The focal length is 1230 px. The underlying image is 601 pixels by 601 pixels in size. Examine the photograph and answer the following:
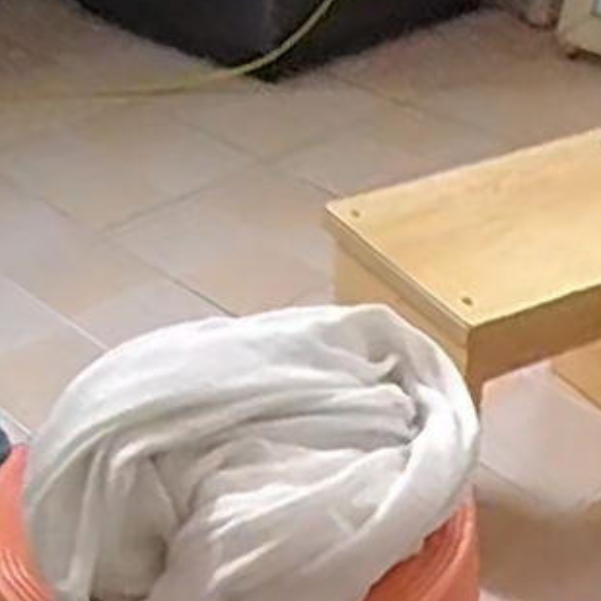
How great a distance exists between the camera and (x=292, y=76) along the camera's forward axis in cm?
204.8

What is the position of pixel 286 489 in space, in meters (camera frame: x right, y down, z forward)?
(-0.006, 0.088, 0.573)

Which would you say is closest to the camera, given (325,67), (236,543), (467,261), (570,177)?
(236,543)

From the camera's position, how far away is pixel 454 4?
2.240 metres

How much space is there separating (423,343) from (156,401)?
18.8 centimetres

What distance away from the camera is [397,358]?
70.7cm

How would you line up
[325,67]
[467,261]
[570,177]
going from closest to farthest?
[467,261] → [570,177] → [325,67]

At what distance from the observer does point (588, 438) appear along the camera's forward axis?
1.246 meters

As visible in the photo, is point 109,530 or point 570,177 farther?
point 570,177

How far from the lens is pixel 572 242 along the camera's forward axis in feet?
3.464

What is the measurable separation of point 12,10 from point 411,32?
0.687 m

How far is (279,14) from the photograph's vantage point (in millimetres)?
2022

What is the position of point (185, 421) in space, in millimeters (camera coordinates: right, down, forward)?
(-55, 58, 588)

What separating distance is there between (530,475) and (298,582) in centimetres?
63.4

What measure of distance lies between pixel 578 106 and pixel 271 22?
0.516 m

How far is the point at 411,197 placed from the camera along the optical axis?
112.9 cm

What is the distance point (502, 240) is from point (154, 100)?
1078mm

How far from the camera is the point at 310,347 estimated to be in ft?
2.114

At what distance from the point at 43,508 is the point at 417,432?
0.682 ft

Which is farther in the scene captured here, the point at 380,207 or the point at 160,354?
the point at 380,207

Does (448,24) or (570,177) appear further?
(448,24)

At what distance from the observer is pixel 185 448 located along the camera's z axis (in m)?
0.587

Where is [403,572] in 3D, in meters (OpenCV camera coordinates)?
(0.054, 0.143, 0.644)
